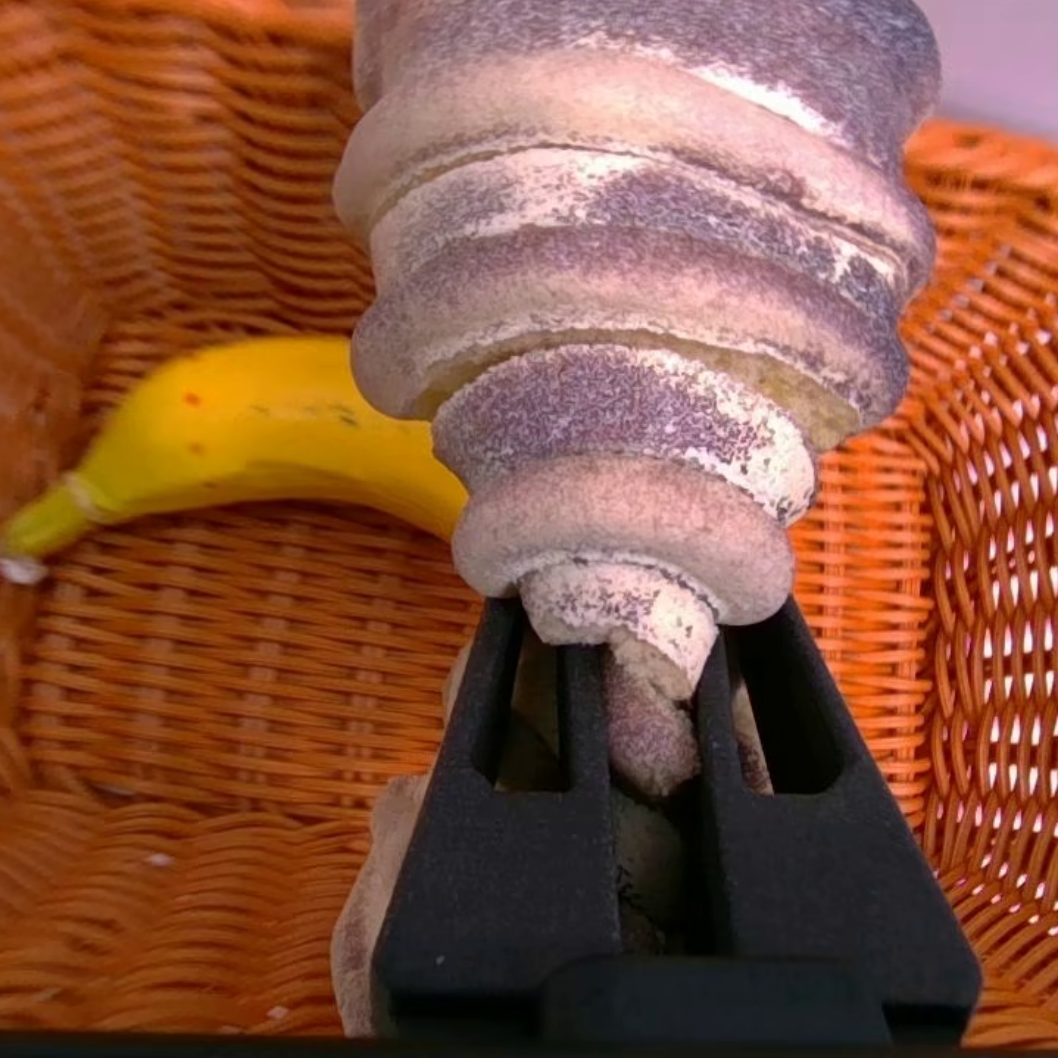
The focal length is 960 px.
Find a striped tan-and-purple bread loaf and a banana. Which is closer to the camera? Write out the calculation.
Striped tan-and-purple bread loaf: pixel (629, 206), depth ≈ 8.3 cm
Banana: pixel (243, 427), depth ≈ 19.7 cm
Depths: 8.3 < 19.7
Closer to the camera: striped tan-and-purple bread loaf
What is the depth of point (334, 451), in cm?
20.0
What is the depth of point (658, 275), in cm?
8.1
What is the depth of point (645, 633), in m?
0.082
